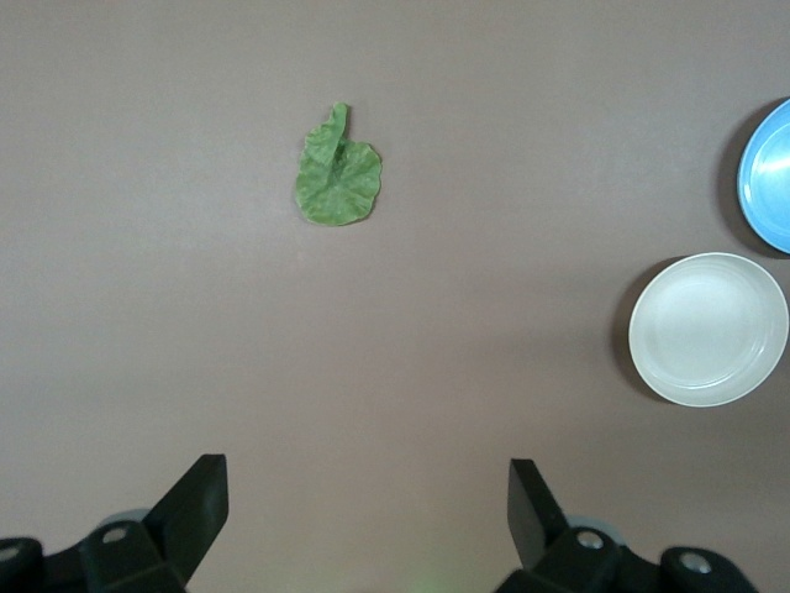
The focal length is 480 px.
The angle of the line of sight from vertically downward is 8°.
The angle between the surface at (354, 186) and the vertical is 87°.
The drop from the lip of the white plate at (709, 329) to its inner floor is 1.6 cm.
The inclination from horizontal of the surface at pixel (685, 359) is 2°.
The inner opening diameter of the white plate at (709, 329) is 18.2 cm.
